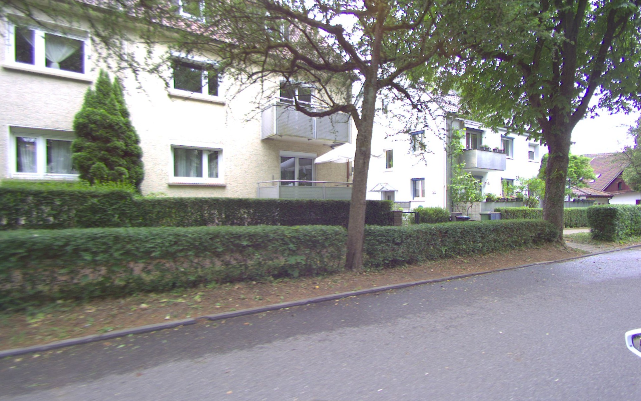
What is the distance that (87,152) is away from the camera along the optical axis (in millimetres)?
8824

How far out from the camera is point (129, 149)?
953 cm

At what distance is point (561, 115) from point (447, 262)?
7595 millimetres

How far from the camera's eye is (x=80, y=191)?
726 cm

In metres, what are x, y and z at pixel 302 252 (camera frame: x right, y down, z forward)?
(-0.37, 0.87, 6.05)

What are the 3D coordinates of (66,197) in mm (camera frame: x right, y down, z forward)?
(-5590, -108, 7163)

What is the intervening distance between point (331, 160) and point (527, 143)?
19520 millimetres

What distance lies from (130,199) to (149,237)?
3866mm

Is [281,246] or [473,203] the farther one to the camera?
[473,203]

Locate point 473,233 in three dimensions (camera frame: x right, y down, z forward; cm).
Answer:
(427, 82, 935)

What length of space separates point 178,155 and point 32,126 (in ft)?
12.8

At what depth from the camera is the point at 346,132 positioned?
13656 mm

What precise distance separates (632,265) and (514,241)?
9.17 ft

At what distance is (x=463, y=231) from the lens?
29.8 feet

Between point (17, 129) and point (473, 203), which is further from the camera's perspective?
point (473, 203)

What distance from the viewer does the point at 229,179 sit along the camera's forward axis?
12.3 metres

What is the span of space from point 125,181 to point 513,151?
81.3ft

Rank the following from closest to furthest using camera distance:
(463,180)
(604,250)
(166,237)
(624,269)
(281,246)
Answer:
(166,237)
(281,246)
(624,269)
(604,250)
(463,180)

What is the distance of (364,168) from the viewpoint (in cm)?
695

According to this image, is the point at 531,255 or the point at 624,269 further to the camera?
the point at 531,255

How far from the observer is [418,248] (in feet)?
26.8

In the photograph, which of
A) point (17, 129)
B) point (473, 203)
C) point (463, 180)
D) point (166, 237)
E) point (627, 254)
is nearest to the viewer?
point (166, 237)

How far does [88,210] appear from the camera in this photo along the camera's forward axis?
290 inches
